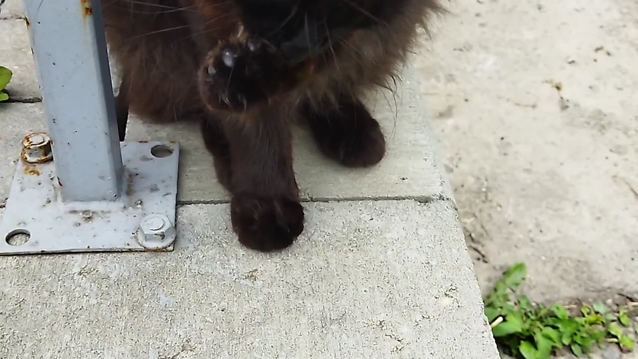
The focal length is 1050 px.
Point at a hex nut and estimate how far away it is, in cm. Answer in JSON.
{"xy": [155, 232], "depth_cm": 56.1}
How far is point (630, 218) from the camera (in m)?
0.73
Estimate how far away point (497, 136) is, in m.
0.80
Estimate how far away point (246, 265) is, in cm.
56.2
